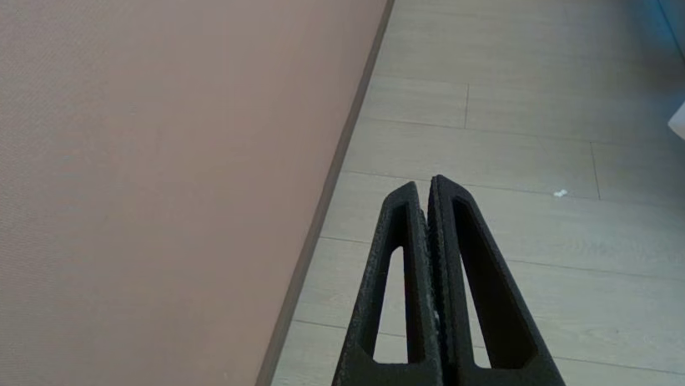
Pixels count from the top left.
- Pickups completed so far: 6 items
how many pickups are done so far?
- 6 items
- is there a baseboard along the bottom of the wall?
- Yes, a darker strip runs along the base of the wall.
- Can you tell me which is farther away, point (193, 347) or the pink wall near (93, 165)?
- point (193, 347)
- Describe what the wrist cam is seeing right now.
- A black two-fingered gripper points into view from the bottom, over a light wood-look plank floor. A pinkish wall with a darker baseboard fills the left side. There's a small white scrap on the floor to the right and part of a white object at the right edge.
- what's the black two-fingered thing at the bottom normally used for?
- Gripping and picking up objects.
